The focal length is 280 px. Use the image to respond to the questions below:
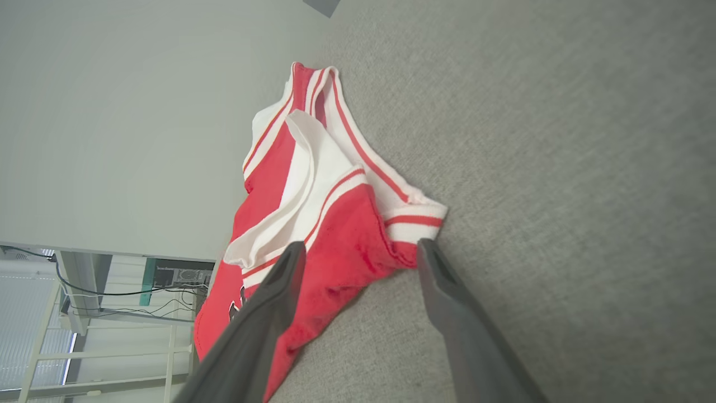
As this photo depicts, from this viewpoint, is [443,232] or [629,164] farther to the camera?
[443,232]

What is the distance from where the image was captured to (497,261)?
0.277 ft

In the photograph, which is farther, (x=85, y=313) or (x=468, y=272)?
(x=85, y=313)

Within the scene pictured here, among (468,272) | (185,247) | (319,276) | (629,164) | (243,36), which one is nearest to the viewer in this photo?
(629,164)

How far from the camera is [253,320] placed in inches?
2.78

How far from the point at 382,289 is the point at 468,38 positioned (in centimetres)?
10.8

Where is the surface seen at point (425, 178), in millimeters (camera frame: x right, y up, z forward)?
(28, 19, 112)

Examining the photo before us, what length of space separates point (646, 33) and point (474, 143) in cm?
4.9

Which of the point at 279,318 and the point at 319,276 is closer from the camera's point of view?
the point at 279,318

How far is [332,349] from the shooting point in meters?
0.144

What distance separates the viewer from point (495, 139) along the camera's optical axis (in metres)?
0.091

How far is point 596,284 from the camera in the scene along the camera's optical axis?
0.065 metres

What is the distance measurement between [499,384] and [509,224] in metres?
0.046

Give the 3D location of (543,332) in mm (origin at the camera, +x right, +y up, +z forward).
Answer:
(50, -29, 73)

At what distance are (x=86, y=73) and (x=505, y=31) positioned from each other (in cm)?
71.0

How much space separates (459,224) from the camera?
0.317 ft

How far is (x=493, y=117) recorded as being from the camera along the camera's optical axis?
9.3 centimetres

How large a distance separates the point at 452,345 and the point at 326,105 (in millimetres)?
173

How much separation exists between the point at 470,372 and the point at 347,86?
0.175m

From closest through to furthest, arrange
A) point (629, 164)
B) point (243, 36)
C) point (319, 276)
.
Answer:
point (629, 164), point (319, 276), point (243, 36)

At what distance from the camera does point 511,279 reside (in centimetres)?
8.1

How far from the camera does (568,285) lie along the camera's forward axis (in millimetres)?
70

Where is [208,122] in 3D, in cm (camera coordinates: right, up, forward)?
(-33.4, 22.9, 61.1)
